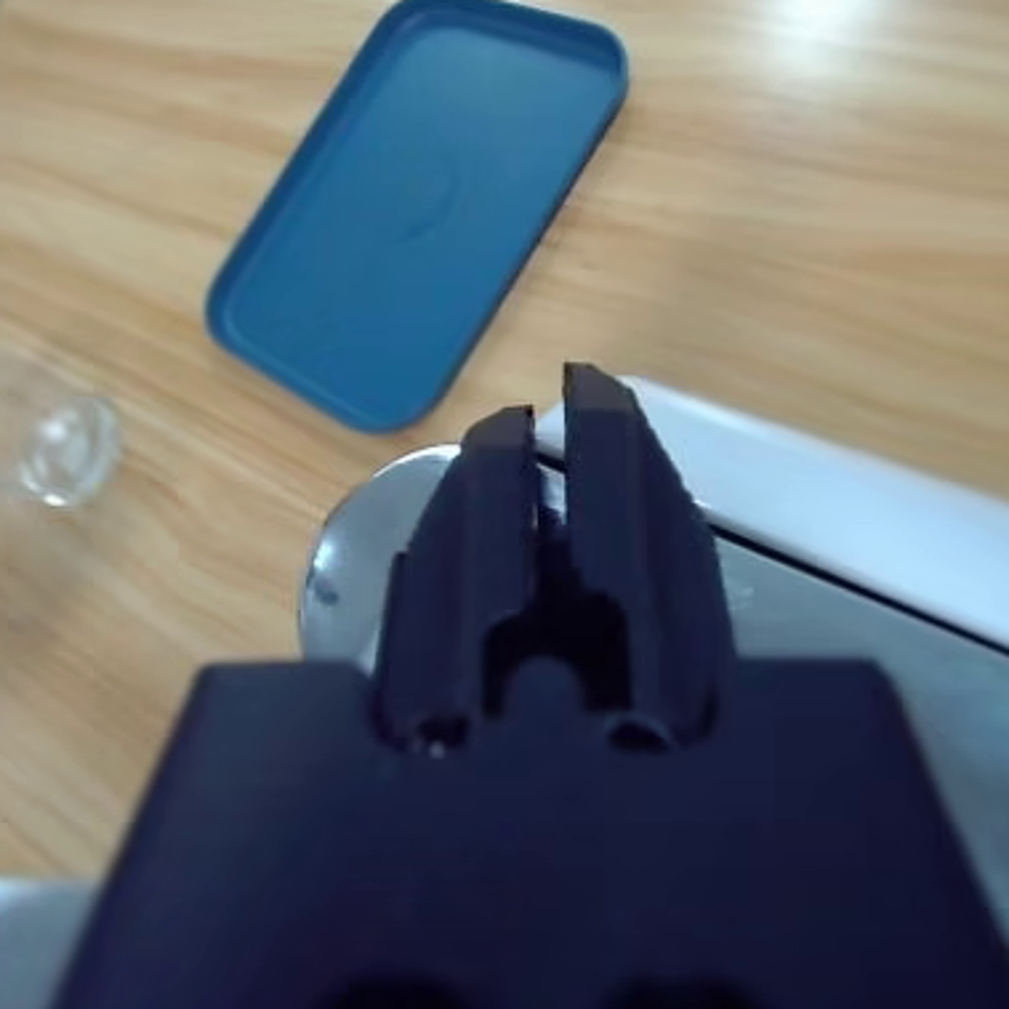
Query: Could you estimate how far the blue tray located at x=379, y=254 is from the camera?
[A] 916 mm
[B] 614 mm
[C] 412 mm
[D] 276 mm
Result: C
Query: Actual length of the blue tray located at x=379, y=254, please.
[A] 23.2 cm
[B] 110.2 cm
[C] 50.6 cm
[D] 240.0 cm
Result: A
